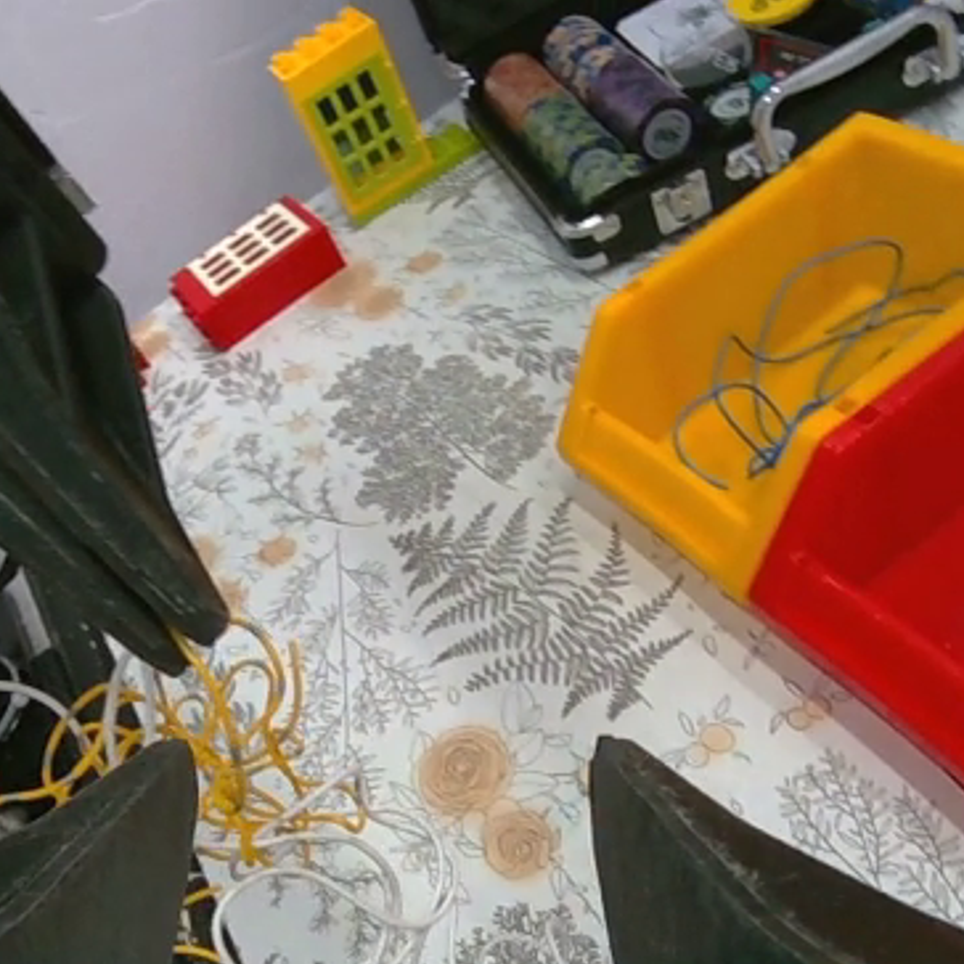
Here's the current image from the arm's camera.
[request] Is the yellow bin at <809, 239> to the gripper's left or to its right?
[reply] right
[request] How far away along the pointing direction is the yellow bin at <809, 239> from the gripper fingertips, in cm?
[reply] around 32.7 centimetres
